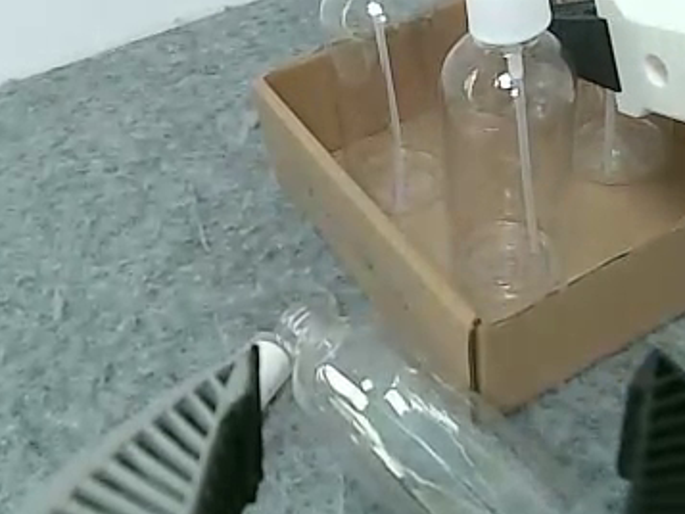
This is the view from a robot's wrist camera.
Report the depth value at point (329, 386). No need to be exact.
approximately 29 cm

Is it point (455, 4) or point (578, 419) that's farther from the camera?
point (455, 4)

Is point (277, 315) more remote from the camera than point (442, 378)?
yes

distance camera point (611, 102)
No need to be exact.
approximately 32 cm

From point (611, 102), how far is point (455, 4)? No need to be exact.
approximately 8 cm

